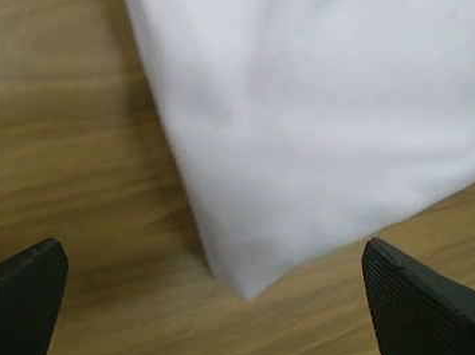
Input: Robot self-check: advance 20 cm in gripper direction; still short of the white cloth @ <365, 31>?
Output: no
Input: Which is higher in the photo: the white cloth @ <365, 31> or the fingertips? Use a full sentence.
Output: In the photo, the white cloth @ <365, 31> appears higher than the fingertips.
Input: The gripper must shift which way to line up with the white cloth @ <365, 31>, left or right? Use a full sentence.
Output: To bring the tool in line with the white cloth @ <365, 31>, nudge it right.
